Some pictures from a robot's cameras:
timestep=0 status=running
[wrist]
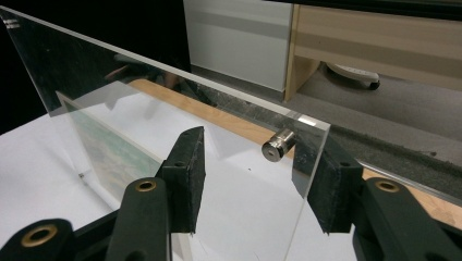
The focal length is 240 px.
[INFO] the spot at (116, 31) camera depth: 1.1 metres
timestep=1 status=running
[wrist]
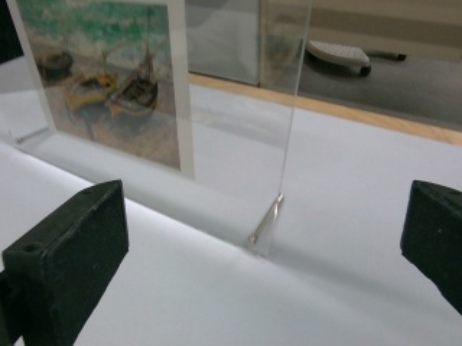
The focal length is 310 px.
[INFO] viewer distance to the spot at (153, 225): 0.3 metres
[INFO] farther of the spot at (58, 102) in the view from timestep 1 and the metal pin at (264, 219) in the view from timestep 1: the spot at (58, 102) in the view from timestep 1
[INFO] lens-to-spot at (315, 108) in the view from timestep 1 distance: 0.4 metres
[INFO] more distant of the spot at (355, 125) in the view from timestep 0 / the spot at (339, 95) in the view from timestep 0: the spot at (339, 95) in the view from timestep 0
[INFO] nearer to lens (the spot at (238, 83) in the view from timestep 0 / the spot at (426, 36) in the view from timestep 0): the spot at (426, 36) in the view from timestep 0
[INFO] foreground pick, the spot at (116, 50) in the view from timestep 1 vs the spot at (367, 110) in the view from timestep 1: the spot at (116, 50) in the view from timestep 1
